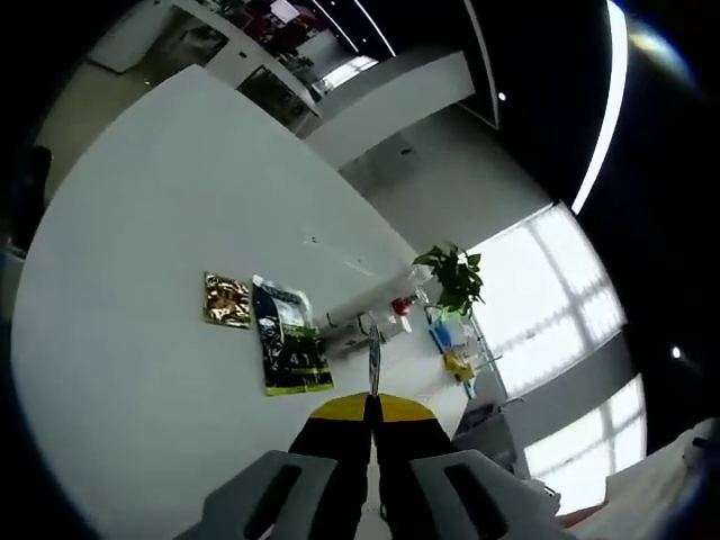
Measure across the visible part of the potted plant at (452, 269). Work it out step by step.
Actual span ≈ 33.3 cm
Endpoints: (440, 247), (472, 303)
Span in pixels = √((472 − 440)² + (303 − 247)²) = 64 px
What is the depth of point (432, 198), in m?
2.724
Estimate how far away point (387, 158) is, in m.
3.057
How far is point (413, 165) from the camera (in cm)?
288.6
